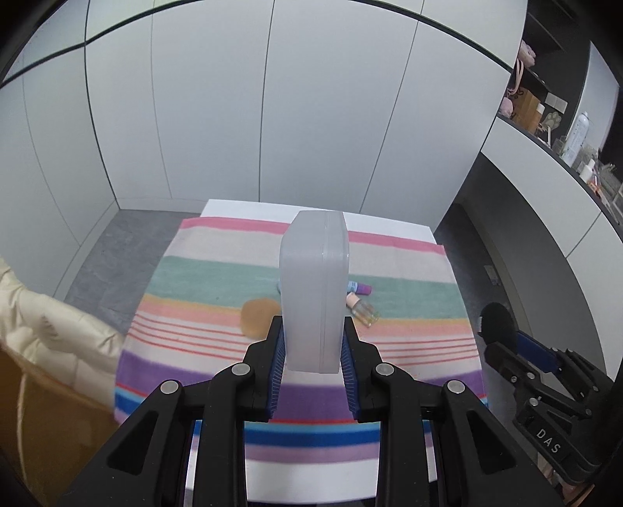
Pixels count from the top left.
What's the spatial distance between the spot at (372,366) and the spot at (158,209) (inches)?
53.8
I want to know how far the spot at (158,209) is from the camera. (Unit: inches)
43.1
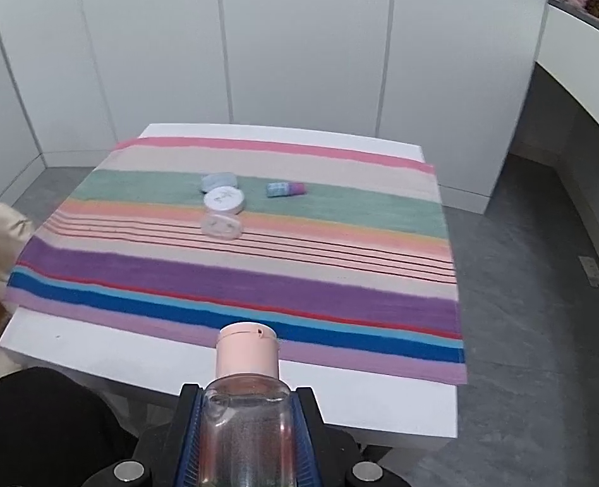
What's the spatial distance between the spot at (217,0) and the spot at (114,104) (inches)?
21.7
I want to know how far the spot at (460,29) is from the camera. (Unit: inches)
35.7
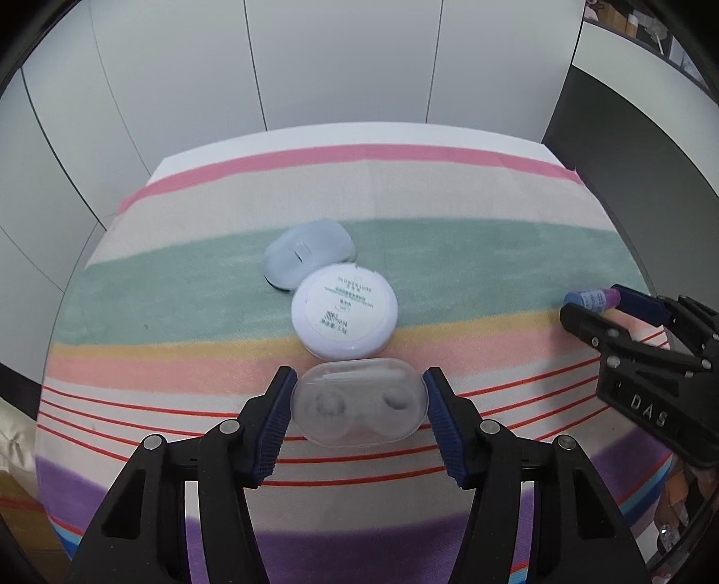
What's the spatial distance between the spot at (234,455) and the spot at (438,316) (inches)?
5.1
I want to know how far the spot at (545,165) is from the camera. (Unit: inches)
10.1
